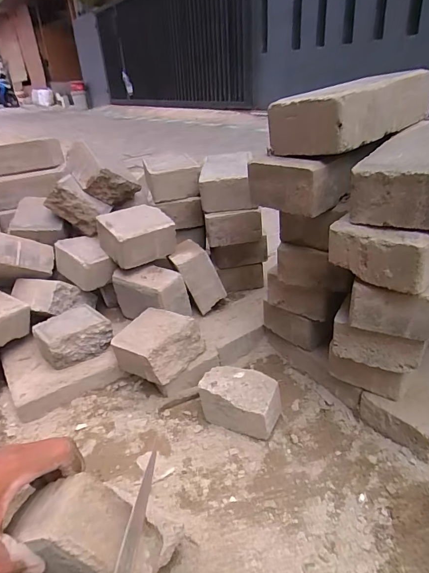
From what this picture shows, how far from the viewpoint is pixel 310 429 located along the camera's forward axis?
1.819ft

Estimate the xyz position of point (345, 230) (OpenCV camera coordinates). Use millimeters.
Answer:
(144, -62, 416)

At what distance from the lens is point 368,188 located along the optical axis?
386mm

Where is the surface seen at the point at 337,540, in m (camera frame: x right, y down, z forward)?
(0.140, 0.288, 0.423)

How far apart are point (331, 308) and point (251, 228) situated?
0.743ft

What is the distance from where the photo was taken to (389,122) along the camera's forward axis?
1.467 ft

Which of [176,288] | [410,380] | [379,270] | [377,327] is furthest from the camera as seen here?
[176,288]

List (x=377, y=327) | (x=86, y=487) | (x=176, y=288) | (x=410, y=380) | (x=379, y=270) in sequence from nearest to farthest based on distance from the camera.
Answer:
(x=86, y=487) < (x=379, y=270) < (x=377, y=327) < (x=410, y=380) < (x=176, y=288)

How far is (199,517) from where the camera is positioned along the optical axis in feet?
1.53

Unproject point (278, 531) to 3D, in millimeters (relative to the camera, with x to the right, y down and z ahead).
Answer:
(76, 289, 442)

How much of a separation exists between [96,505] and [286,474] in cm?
27.9

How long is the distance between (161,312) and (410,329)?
1.289 ft

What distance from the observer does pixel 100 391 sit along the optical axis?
2.152ft

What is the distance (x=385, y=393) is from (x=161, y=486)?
1.073 ft

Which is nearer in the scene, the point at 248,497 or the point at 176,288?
the point at 248,497

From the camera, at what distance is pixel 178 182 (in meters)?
0.76

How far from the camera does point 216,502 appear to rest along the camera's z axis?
0.48m

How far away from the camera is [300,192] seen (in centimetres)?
44.8

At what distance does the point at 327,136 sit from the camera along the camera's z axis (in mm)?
416

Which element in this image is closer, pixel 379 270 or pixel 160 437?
pixel 379 270

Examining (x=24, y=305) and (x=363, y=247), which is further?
(x=24, y=305)

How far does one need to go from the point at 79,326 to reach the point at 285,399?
365 mm

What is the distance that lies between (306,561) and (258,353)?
0.34 meters
